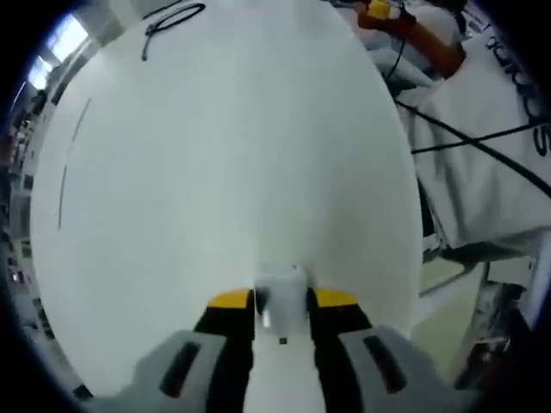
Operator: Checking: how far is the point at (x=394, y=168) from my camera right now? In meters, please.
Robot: Close to 0.149 meters.
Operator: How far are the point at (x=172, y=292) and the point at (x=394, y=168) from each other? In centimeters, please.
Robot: The distance is about 24.8 centimeters.
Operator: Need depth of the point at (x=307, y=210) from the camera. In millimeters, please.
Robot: 146 millimeters from the camera.
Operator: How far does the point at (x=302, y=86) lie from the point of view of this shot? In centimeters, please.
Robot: About 15.7 centimeters.
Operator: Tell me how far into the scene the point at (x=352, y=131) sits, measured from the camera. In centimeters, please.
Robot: 15.2 centimeters, roughly.
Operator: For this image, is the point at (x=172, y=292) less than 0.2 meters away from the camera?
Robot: yep
